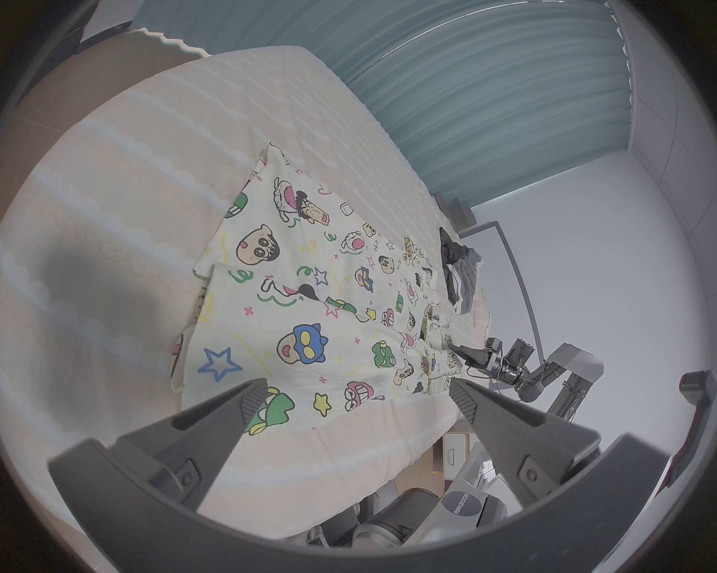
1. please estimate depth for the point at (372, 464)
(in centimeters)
20.4 cm.
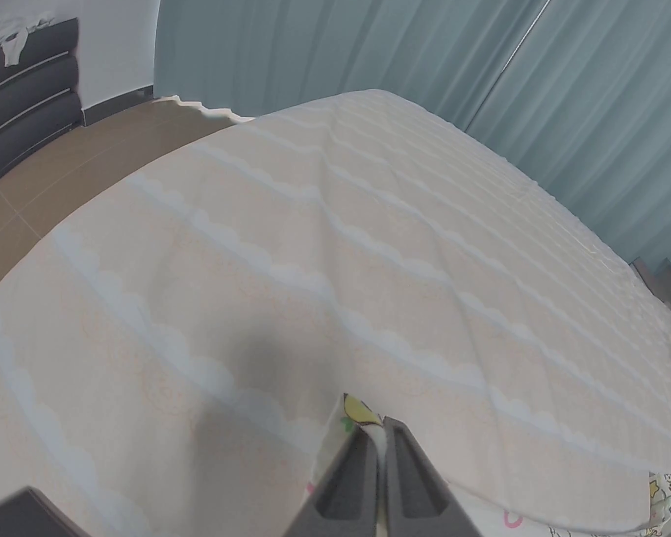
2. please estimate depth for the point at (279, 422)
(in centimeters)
10.7 cm.
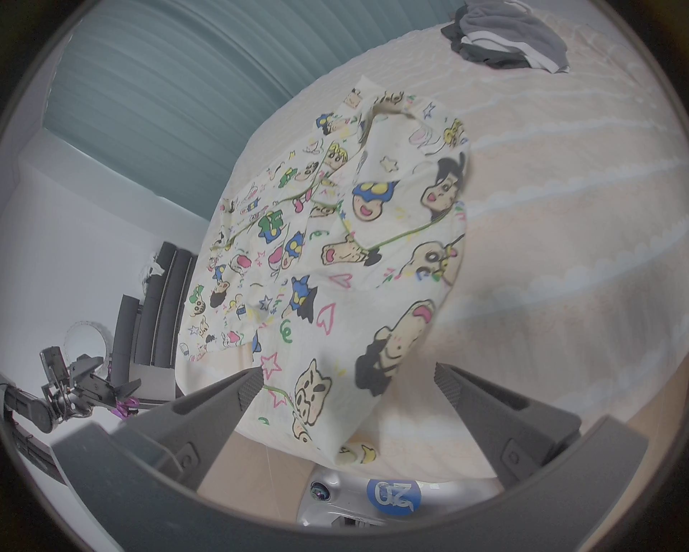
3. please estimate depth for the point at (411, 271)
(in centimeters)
11.9 cm.
